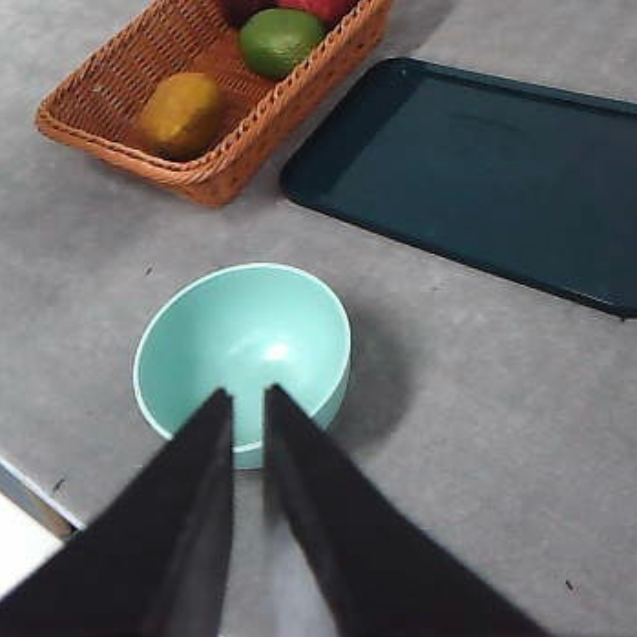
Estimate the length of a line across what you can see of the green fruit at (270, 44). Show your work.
Real size ~ 6.2 cm
Opposite edges: (248, 67), (305, 11)
Size in the image = sqrt((305 - 248)**2 + (67 - 11)**2) = 80 px
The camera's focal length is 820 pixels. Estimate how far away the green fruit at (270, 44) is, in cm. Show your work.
Depth = focal length * real size / size in the image = 820 * 6.2 / 80 = 63.5 cm
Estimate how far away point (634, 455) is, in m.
0.401
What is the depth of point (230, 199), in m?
0.602
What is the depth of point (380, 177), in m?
0.573
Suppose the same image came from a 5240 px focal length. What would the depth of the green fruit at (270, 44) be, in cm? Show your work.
Depth = focal length * real size / size in the image = 5240 * 6.2 / 80 = 406.1 cm
